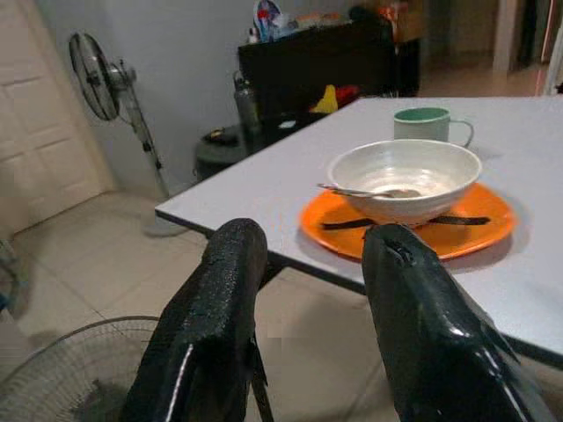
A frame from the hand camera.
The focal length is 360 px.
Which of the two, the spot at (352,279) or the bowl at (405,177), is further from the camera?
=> the bowl at (405,177)
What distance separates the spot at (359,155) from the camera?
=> 463mm
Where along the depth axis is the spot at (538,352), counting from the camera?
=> 264mm
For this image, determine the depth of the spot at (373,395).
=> 959mm
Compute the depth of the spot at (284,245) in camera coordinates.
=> 431mm
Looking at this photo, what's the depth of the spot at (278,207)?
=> 525mm
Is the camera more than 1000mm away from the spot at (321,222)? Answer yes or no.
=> no
